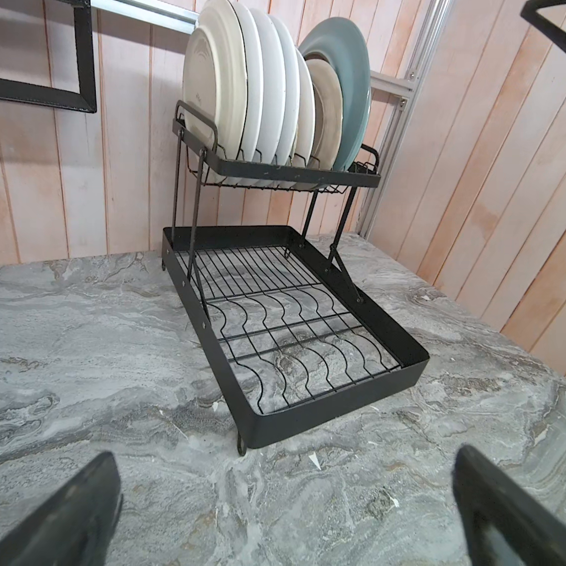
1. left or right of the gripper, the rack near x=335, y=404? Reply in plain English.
Easy: right.
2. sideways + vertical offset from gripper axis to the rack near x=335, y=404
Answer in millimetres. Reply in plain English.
Move the gripper 61 mm right and 213 mm down.
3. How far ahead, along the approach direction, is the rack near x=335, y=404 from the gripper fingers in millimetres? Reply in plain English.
The rack near x=335, y=404 is 225 mm ahead.
